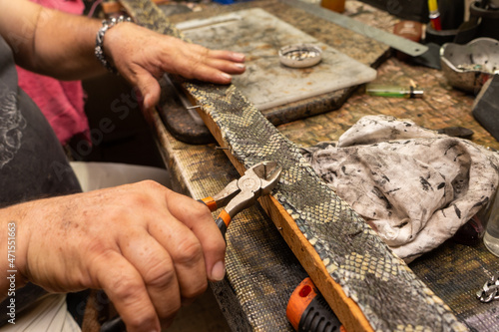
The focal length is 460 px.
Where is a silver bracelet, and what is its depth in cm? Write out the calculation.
Location: (101, 41)
Edges: (102, 64), (113, 17)
Apparent size = √((113 - 102)² + (64 - 17)²) = 48 px
Real size ≈ 6.4 cm
Distance from the camera = focal length × real size / apparent size = 460 × 6.4 / 48 = 61.3 cm
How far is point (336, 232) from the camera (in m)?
0.36
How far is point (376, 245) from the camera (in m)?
0.35
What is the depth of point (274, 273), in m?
0.39
